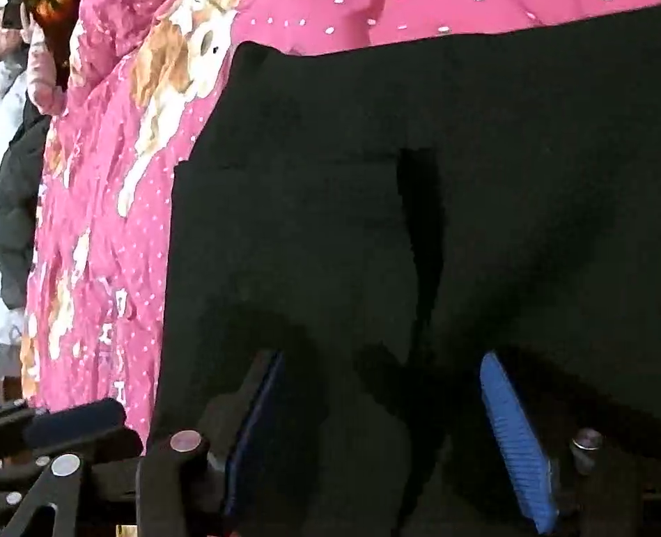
less depth (the spot at pixel (234, 303) vs the spot at pixel (331, 277)): The spot at pixel (331, 277)
the spot at pixel (173, 500) camera range: 0.062 m
the spot at pixel (408, 221) distance from viewpoint: 0.121 m
3D dist the spot at pixel (168, 50) to the spot at pixel (541, 407): 0.398 m
